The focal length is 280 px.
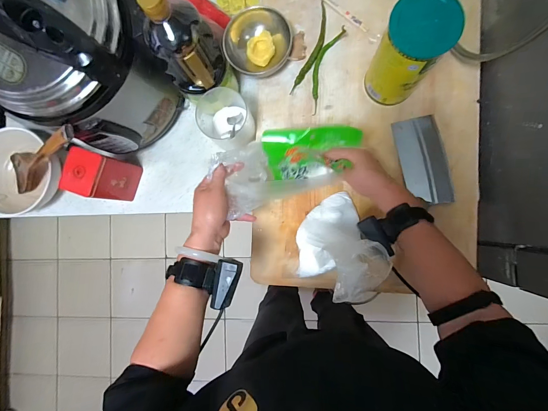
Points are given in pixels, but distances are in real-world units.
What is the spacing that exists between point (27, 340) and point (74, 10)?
1.84 metres

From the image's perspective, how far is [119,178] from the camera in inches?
23.27

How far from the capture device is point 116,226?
60.26 inches

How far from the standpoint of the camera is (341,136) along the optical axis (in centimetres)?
43.4

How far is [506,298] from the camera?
1516mm

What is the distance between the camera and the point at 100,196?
0.56 metres

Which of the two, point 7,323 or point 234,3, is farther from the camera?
point 7,323

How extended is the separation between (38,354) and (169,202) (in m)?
1.57

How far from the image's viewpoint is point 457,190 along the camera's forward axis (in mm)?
575

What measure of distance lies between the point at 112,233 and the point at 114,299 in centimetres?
35.5

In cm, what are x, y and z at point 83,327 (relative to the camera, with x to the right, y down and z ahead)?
(-103.8, 66.3, 154.8)

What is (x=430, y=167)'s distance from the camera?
0.57 meters

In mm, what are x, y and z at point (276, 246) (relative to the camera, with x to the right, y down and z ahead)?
(4, 86, 597)

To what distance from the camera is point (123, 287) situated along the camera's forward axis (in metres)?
1.54

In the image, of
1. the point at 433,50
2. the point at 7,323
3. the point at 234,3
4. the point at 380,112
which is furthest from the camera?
the point at 7,323

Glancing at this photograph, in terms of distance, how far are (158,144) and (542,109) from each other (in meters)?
0.72

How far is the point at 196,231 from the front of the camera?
411mm

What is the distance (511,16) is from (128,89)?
2.139 ft

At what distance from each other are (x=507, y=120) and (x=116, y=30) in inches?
26.99

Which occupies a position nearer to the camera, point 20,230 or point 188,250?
point 188,250

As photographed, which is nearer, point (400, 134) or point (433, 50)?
point (433, 50)

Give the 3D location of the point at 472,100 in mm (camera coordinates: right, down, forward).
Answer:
(395, -209, 565)

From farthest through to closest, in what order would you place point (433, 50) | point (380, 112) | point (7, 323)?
1. point (7, 323)
2. point (380, 112)
3. point (433, 50)
